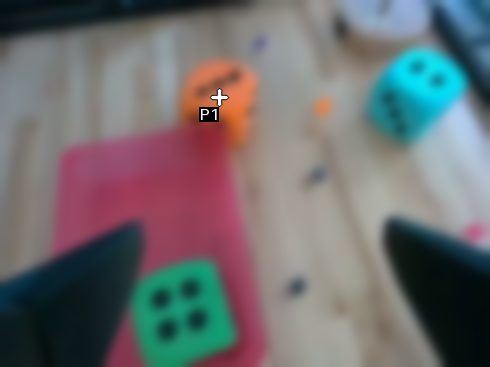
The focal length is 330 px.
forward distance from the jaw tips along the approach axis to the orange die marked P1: 298 millimeters.
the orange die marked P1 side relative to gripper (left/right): Left.
